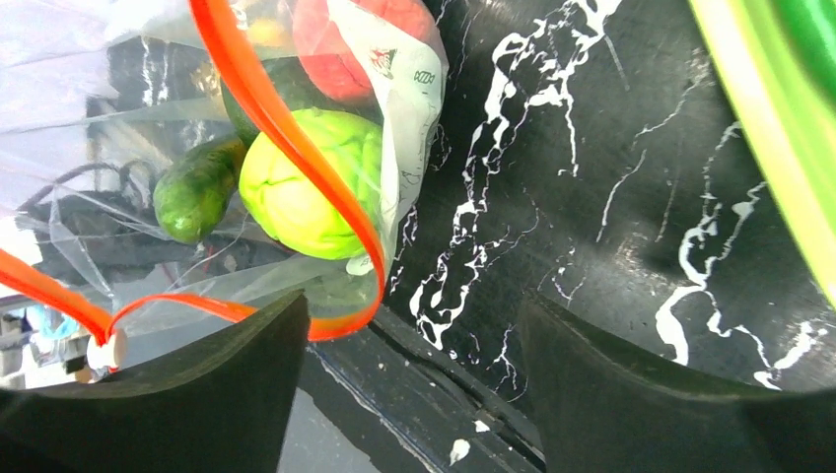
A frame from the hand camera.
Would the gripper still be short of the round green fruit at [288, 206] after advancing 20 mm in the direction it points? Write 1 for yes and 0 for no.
1
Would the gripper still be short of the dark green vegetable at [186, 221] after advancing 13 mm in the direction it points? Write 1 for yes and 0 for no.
1
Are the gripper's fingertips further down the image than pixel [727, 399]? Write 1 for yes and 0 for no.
0
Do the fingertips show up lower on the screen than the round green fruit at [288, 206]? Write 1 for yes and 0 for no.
1
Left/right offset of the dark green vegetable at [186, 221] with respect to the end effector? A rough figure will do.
Left by 85 mm
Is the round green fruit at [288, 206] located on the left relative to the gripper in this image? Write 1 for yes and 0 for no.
1
